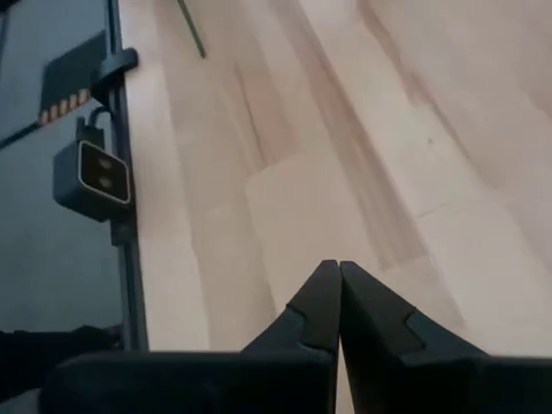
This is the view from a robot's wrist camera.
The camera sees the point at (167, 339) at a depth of 24.7cm.
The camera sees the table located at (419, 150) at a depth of 22.5cm.
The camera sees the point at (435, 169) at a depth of 21.6cm.
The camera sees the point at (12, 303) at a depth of 154.3cm.
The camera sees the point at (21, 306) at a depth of 151.0cm.
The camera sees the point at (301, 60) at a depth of 29.6cm.
